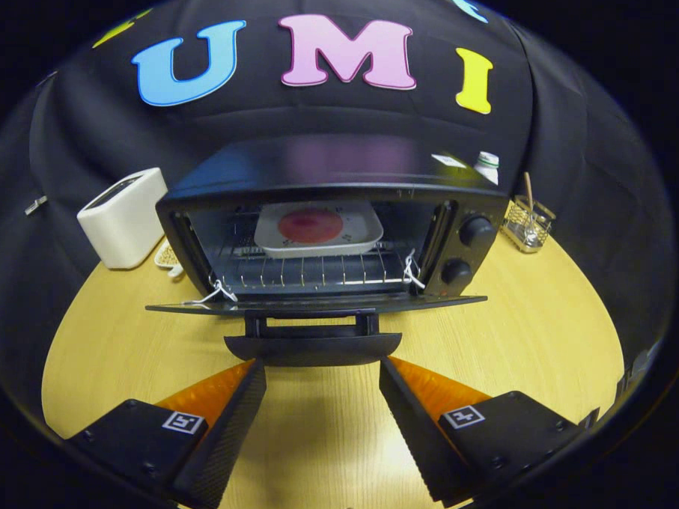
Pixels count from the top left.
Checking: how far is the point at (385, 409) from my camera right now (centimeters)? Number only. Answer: 19.5
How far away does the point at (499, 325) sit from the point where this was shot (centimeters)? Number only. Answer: 27.2
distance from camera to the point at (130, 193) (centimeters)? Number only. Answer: 31.4
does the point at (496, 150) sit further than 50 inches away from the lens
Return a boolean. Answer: false
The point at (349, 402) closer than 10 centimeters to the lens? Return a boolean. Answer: false
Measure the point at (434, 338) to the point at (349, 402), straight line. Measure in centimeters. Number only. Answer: 13.3
